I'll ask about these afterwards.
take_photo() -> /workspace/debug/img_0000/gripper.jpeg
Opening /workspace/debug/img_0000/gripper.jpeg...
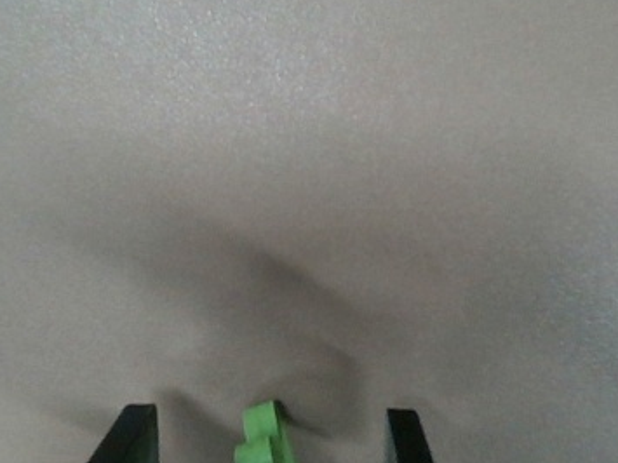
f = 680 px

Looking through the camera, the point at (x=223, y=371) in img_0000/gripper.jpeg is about one hundred sixty-nine millimetres away.
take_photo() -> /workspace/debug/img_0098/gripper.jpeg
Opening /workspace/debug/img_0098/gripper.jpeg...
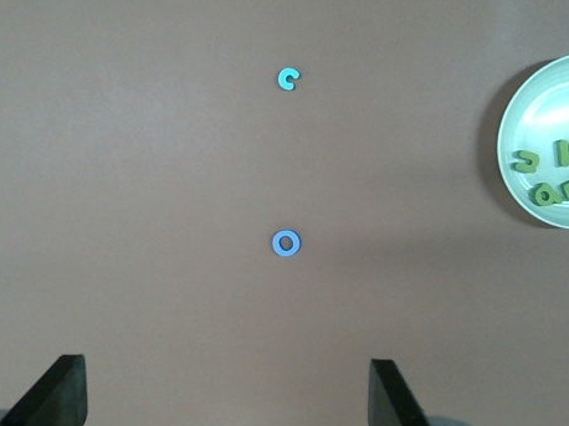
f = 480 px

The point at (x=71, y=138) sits five hundred seventy-eight millimetres from the camera.
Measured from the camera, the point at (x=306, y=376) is six hundred twenty-three millimetres away.
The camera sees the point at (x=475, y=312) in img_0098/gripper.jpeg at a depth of six hundred eight millimetres.
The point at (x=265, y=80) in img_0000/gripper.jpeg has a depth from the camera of one hundred fifty-nine millimetres.
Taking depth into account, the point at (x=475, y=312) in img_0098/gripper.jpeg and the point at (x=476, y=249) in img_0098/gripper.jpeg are eighty millimetres apart.
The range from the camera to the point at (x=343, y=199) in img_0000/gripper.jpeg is one hundred sixty-three millimetres.
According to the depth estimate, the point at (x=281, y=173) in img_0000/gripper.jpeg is one hundred sixty-two millimetres from the camera.
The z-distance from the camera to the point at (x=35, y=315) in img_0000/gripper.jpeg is one hundred sixty-eight millimetres.
